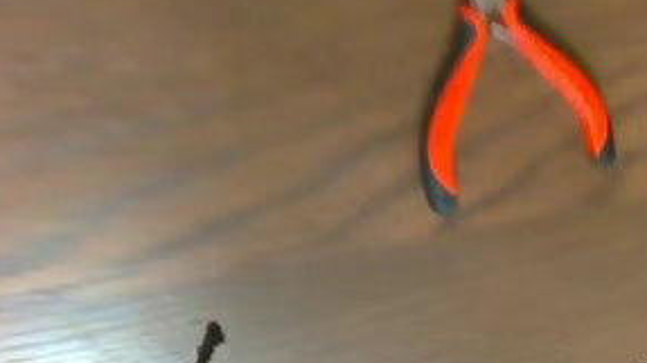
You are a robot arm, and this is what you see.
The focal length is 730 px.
Prompt: What depth does the camera see the spot at pixel 564,23 at?
Response: 29.1cm.

Prompt: What distance is the spot at pixel 125,233 from the camera at?
Response: 29.2cm.

Prompt: Tell me the distance from the camera to the spot at pixel 346,73.
Response: 28.8cm.

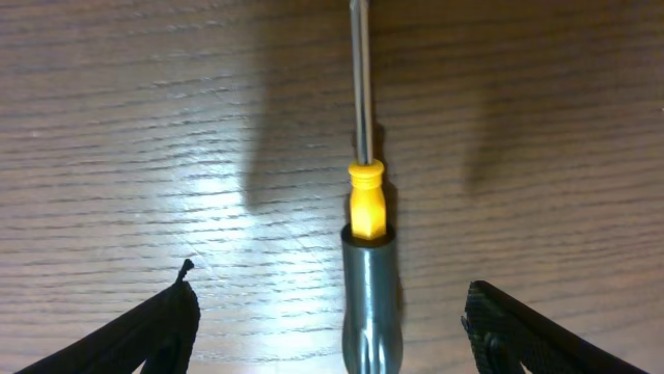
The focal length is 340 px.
Prompt: What depth does the camera see the spot at pixel 309,286 at?
Response: 13.4cm.

Prompt: What distance is the spot at pixel 150,258 from the camera at?
Response: 13.0cm.

Prompt: Tell me the distance from the camera to the spot at pixel 609,78.
Response: 9.7cm.

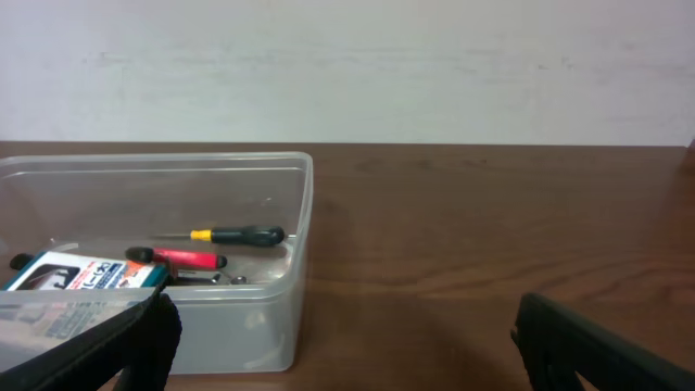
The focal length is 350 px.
Prompt: What depth does the camera see the spot at pixel 116,121 at?
Response: 61.2cm.

Prompt: What distance is the spot at pixel 231,87 from the camera at?
Response: 57.1cm.

Prompt: Tell me the distance from the camera to the spot at pixel 534,86.
Response: 55.2cm.

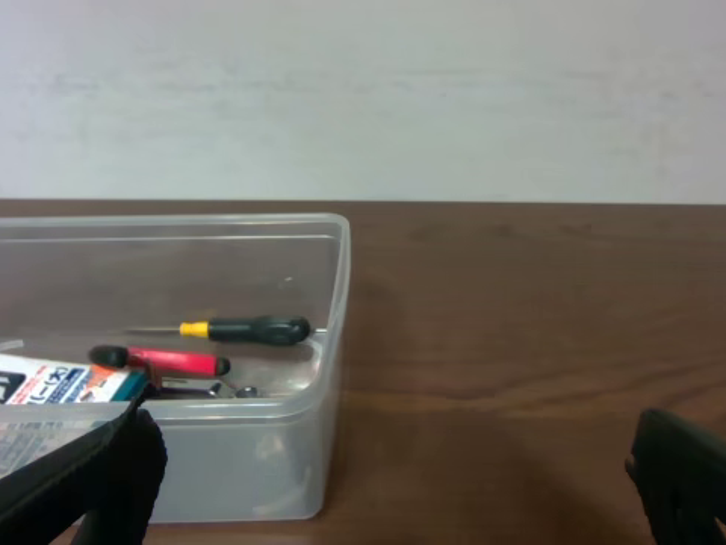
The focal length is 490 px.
Prompt: What depth does the camera see the spot at pixel 688,321 at?
Response: 38.6cm.

Prompt: What distance is the spot at pixel 404,348 from the camera at?
Response: 37.9cm.

Prompt: Tell me the distance from the camera to the spot at pixel 94,202.
Response: 65.8cm.

